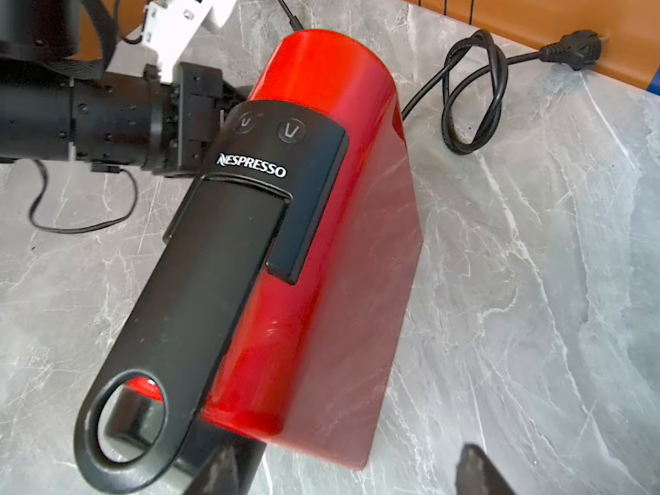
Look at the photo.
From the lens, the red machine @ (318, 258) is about 0.178 m away.
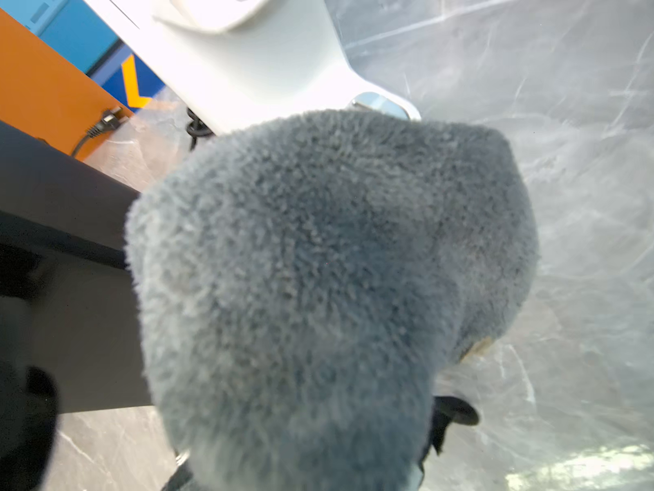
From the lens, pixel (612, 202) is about 0.174 m away.
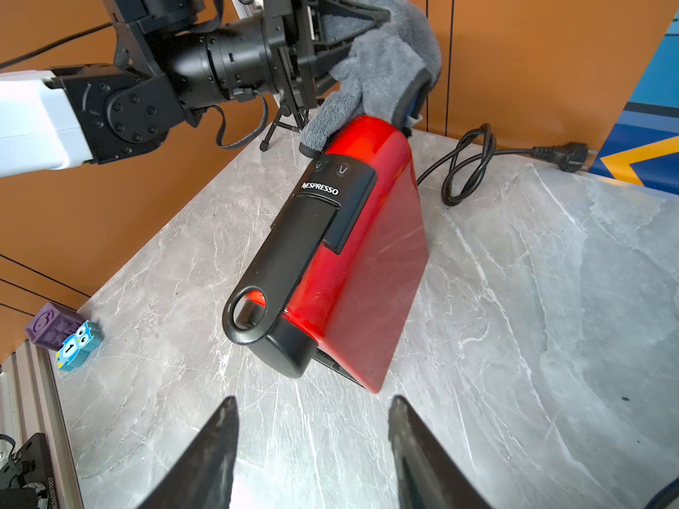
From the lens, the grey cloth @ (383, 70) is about 0.225 m away.
